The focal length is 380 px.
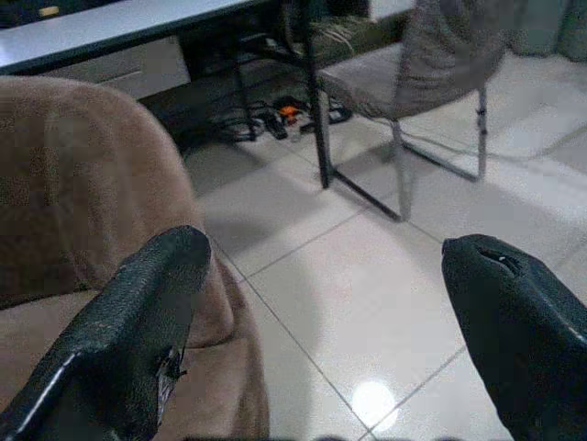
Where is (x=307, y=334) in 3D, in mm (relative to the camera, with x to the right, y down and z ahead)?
(27, 301, 981)

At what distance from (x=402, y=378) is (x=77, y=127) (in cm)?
81.8

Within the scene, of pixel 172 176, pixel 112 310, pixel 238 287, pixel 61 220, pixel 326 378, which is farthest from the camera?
pixel 326 378

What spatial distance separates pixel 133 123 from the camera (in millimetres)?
553

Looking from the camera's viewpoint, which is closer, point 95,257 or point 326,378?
point 95,257

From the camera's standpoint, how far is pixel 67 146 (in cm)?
55.7

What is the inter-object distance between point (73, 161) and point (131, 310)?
0.580 meters

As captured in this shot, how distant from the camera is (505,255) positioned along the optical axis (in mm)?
77

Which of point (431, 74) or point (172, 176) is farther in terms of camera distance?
point (431, 74)

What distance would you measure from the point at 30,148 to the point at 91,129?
0.404 feet

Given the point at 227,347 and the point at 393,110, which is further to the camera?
the point at 393,110

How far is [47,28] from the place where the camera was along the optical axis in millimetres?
1049

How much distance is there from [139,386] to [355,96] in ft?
3.813

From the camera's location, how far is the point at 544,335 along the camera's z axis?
0.066m

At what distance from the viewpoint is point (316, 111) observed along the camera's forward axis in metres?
1.263

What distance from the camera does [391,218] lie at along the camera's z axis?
1.268m

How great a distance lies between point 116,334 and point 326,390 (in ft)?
2.930

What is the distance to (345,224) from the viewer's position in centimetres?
128.2

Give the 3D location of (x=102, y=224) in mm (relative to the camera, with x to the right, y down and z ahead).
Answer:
(-267, 6, 510)

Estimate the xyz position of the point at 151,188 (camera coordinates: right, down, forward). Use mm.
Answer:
(-193, -42, 494)

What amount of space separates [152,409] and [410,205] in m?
1.313

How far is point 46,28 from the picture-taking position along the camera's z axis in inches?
41.44

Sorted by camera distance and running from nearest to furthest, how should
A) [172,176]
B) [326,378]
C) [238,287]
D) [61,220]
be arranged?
[172,176], [61,220], [238,287], [326,378]
